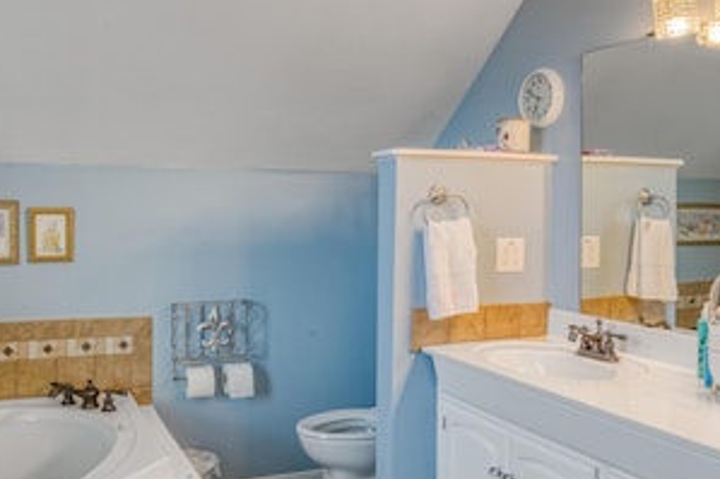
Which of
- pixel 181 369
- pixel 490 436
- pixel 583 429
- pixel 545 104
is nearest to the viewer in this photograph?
pixel 583 429

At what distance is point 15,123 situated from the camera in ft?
9.34

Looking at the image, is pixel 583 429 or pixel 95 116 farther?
pixel 95 116

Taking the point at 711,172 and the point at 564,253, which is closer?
the point at 711,172

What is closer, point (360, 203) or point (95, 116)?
point (95, 116)

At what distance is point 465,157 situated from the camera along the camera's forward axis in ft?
8.92

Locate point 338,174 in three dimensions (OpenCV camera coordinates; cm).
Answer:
(-11, -31, 367)

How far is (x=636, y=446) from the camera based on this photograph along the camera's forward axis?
1890mm

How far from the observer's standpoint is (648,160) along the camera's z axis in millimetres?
2486

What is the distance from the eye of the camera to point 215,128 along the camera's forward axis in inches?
125

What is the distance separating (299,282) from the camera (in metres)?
3.62

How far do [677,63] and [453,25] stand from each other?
0.91m

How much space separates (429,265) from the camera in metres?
2.58

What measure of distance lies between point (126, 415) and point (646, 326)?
6.27 feet

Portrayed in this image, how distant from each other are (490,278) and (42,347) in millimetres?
1825

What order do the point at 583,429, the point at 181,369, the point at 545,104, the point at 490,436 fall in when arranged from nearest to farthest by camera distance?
the point at 583,429 < the point at 490,436 < the point at 545,104 < the point at 181,369

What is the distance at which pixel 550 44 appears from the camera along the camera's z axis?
9.42 feet

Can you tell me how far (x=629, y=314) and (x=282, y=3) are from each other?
1.60 m

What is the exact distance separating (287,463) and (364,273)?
0.97m

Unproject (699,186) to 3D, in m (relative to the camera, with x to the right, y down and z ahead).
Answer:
(1.01, -0.16, 2.32)

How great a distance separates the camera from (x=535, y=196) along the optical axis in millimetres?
2865

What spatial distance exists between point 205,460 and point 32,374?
81 cm

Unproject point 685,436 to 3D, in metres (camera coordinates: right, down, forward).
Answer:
(0.72, 0.44, 1.75)
